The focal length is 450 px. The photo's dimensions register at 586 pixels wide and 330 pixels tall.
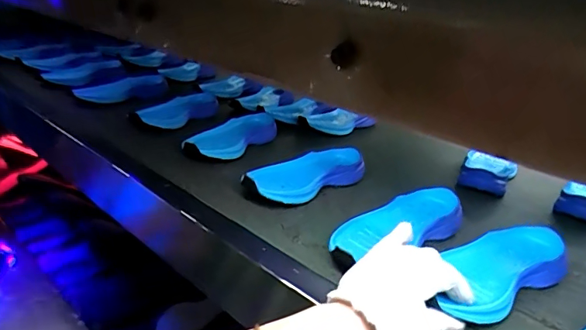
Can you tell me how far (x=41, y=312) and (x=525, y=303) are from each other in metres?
1.009

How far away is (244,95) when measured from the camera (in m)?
1.243

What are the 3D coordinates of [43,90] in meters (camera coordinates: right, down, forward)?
(-0.611, -0.183, 1.102)

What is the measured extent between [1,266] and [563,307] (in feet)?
3.811

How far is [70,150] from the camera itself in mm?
790

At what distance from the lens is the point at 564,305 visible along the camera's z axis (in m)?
0.499

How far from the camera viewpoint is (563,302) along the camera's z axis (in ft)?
1.659

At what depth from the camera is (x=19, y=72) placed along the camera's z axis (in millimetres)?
1172

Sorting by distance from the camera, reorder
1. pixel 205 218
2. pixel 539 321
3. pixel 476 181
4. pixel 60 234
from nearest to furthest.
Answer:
pixel 539 321 → pixel 205 218 → pixel 476 181 → pixel 60 234

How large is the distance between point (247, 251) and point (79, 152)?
1.389ft

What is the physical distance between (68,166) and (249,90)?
561 millimetres

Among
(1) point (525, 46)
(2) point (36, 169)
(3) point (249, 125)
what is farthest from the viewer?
(2) point (36, 169)

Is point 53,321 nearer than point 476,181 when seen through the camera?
No

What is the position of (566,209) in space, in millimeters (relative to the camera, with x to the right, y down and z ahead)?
(439, 72, 723)

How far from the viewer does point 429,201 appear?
24.90 inches

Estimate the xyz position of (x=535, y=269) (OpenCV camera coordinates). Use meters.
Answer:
(0.270, 0.117, 0.500)

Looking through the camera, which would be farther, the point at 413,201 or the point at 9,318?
the point at 9,318

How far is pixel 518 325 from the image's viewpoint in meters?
0.453

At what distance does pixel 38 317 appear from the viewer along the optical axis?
1032 mm

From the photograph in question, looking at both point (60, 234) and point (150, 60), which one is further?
point (150, 60)

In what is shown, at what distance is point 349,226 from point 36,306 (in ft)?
2.736

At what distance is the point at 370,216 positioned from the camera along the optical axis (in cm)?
60.1

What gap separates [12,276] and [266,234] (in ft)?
2.822
